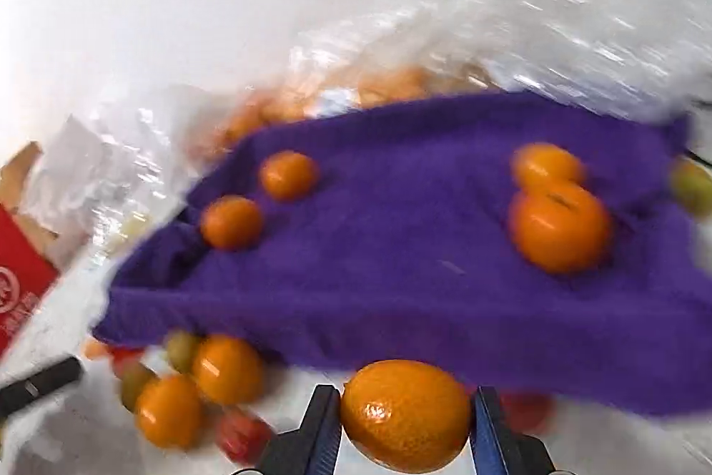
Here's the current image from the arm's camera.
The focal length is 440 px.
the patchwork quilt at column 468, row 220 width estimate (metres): Not visible
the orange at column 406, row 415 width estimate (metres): 0.034
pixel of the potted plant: No potted plant in this image
